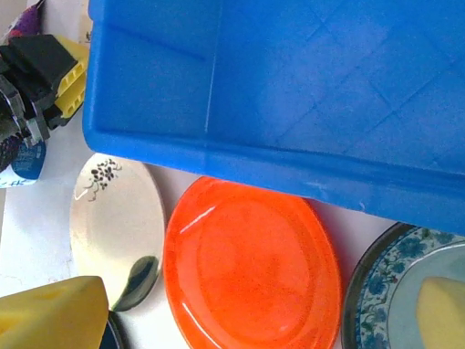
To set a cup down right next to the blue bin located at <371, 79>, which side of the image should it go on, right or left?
Right.
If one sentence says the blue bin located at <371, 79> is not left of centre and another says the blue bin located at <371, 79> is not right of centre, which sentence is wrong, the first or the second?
The second.
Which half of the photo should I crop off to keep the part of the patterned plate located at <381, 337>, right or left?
Left.
